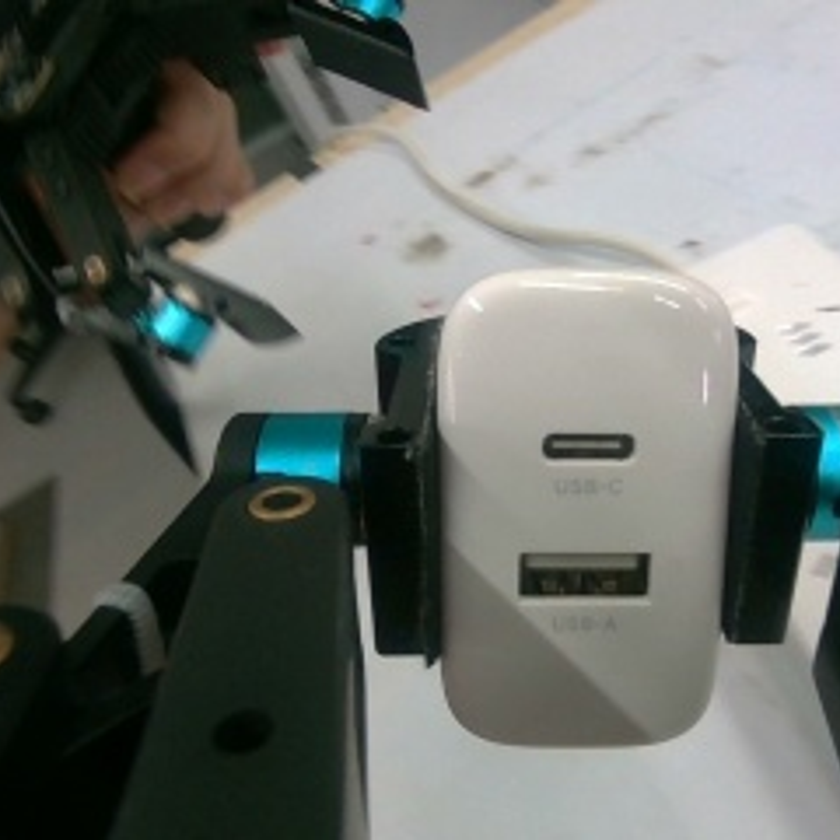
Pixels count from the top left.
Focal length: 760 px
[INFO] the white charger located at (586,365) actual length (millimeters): 58
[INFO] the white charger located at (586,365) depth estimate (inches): 3.5
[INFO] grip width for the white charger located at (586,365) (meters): 0.034
